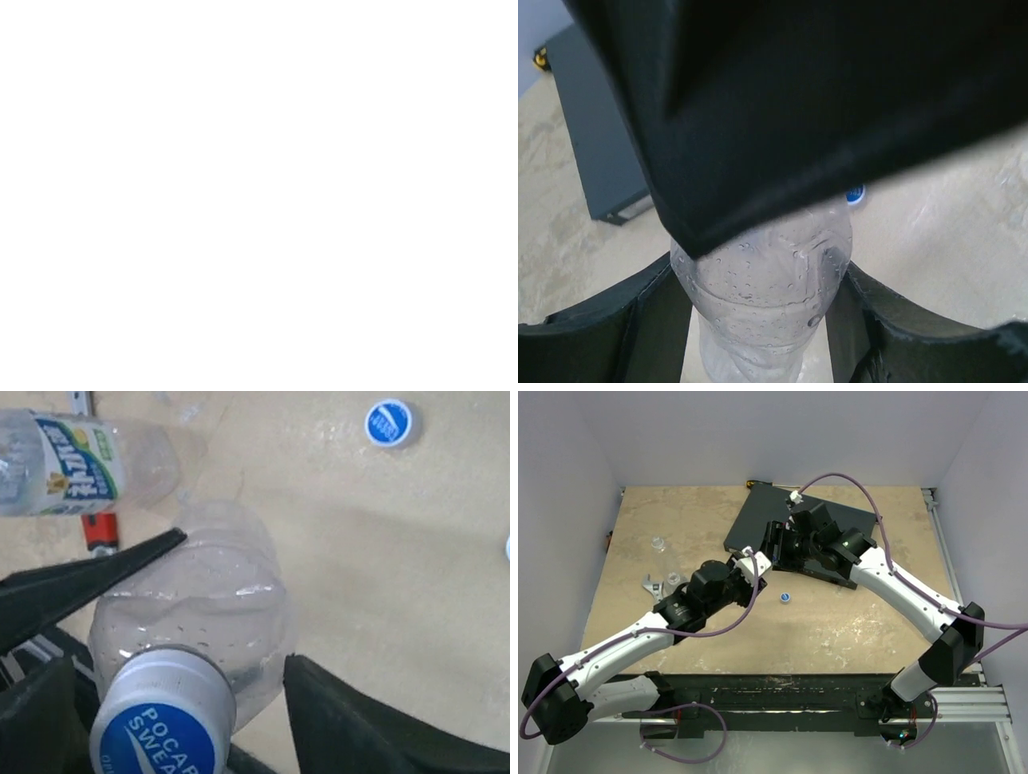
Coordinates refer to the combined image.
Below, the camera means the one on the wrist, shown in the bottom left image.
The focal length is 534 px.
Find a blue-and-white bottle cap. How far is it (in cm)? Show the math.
Position in the image: (163, 730)
Endpoints: (98, 712), (228, 749)
Span in pixels = sqrt((228 - 98)^2 + (749 - 712)^2) = 135 px
Actual span: about 2.8 cm
Depth = focal length * actual span / span in pixels = 534 * 2.8 / 135 = 11.1 cm
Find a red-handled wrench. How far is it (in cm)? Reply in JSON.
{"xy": [101, 529], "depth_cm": 49.2}
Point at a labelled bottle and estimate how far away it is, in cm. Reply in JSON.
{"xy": [51, 461], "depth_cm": 34.2}
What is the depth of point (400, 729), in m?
0.088
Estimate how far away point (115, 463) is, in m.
0.387
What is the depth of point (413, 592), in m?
0.342
